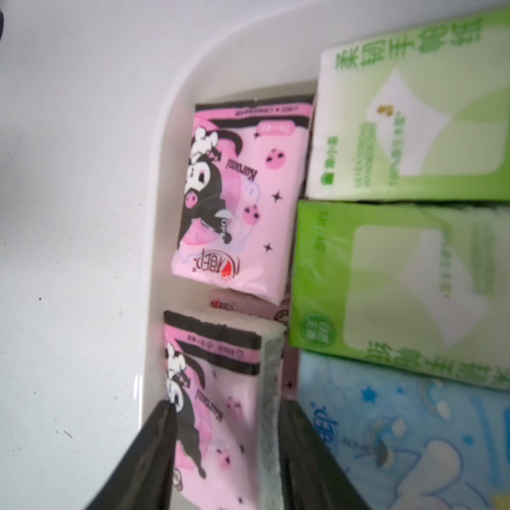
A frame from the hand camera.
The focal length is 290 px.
The light green tissue pack at pixel <430, 289> moves left: farther from gripper?
no
Measured directly from the gripper's fingertips, is the blue pack at pixel <430, 443> more than 0.05 meters away?
yes
Which side should the gripper move toward to decrease its distance from the pink pack at pixel <249, 139>?
right
